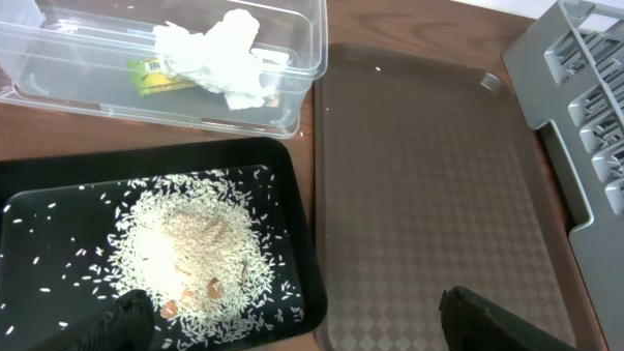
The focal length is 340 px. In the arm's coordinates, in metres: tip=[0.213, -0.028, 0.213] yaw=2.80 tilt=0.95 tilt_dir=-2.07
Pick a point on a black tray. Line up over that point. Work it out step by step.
Black tray: at (20, 181)
Going straight down, the gripper lands at: (238, 341)
Error right in the picture ≈ -0.203 m
Error up in the picture ≈ 0.124 m
Picture right, in the arm's axes = (cos(yaw), sin(yaw)) = (cos(2.80), sin(2.80)) = (-0.942, 0.335)
Picture up, in the arm's axes = (-sin(yaw), cos(yaw)) = (-0.335, -0.942)
Move = error right * picture right + error up * picture up = -0.203 * (-0.942, 0.335) + 0.124 * (-0.335, -0.942) = (0.150, -0.185) m
New position = tip + move = (0.213, -0.028) + (0.150, -0.185) = (0.363, -0.213) m
Length of the move = sqrt(0.150^2 + (-0.185)^2) = 0.238 m
Lined up to begin with (within 0.02 m)? 0.238 >= 0.02, so no
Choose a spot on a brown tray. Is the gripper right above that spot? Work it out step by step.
Brown tray: at (434, 208)
Going straight down, the gripper lands at: (238, 341)
Error right in the picture ≈ 0.211 m
Error up in the picture ≈ 0.142 m
Picture right, in the arm's axes = (cos(yaw), sin(yaw)) = (cos(2.80), sin(2.80)) = (-0.942, 0.335)
Picture up, in the arm's axes = (-sin(yaw), cos(yaw)) = (-0.335, -0.942)
Move = error right * picture right + error up * picture up = 0.211 * (-0.942, 0.335) + 0.142 * (-0.335, -0.942) = (-0.246, -0.063) m
New position = tip + move = (0.213, -0.028) + (-0.246, -0.063) = (-0.033, -0.091) m
Length of the move = sqrt((-0.246)^2 + (-0.063)^2) = 0.254 m
Lined up (within 0.02 m)? 0.254 >= 0.02, so no
